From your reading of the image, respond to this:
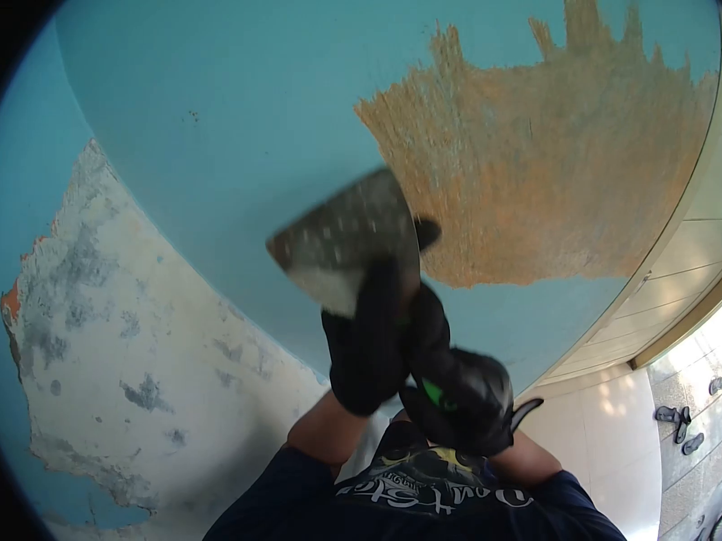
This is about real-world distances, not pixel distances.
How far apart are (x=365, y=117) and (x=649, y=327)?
1568 mm

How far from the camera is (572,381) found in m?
1.036

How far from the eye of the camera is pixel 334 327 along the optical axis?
0.662 feet

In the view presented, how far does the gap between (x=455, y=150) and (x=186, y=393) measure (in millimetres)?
363

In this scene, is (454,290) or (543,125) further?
(454,290)

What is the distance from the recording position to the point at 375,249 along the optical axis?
18.4 centimetres

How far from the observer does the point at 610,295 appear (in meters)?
0.319

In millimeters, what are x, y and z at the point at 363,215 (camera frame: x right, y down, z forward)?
(2, -35, 178)

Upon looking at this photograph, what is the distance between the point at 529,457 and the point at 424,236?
0.307m

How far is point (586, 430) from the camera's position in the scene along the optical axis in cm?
98.0

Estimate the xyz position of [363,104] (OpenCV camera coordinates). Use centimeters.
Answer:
(-0.1, -10.8, 15.9)

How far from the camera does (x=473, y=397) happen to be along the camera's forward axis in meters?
0.180

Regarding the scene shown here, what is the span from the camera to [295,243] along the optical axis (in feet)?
0.610

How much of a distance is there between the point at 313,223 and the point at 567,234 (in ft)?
0.819

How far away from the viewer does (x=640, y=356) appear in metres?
0.911

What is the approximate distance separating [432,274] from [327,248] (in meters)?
0.149

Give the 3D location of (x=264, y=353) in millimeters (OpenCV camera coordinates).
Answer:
(-163, 137, 430)

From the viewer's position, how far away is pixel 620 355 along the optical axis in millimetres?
949

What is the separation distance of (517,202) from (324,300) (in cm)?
18.0
